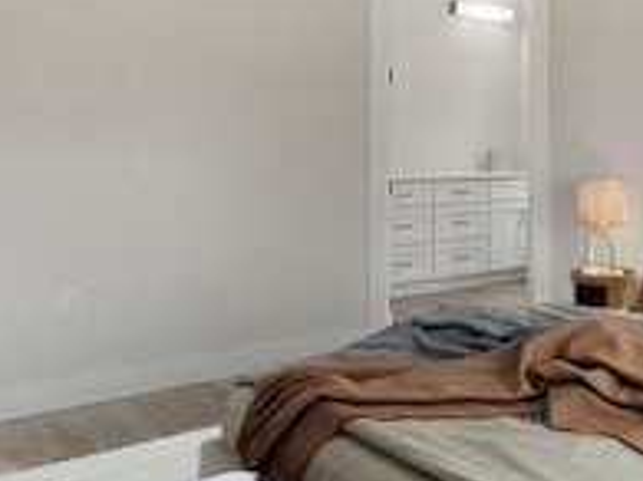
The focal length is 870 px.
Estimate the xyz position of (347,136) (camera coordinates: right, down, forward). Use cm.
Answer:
(17, -57, 478)

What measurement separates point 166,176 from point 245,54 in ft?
2.31

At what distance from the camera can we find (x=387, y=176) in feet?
16.0

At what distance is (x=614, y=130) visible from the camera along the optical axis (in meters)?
4.32

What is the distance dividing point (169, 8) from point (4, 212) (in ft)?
3.74

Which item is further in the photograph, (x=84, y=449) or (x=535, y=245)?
(x=535, y=245)

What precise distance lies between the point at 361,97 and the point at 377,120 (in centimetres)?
15

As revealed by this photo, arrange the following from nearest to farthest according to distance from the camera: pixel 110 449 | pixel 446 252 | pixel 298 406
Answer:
pixel 298 406 → pixel 110 449 → pixel 446 252

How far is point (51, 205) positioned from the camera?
4247 millimetres

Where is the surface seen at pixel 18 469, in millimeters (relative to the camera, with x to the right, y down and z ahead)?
(-999, 792, 3624)

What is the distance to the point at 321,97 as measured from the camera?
4703 mm

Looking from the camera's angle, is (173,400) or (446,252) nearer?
(173,400)

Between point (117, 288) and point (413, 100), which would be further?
point (413, 100)

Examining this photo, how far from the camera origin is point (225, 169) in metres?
4.57

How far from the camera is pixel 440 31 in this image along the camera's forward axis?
6.98 meters

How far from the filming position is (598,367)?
2.13 meters

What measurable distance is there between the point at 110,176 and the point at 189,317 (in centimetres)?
77

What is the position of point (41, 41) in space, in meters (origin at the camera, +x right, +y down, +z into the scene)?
(-1.13, -0.88, 4.14)

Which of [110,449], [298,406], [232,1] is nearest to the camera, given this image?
[298,406]

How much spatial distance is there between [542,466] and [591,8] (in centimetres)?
333

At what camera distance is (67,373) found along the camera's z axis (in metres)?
4.35

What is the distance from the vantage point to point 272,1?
14.9ft

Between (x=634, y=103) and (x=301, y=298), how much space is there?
6.61ft
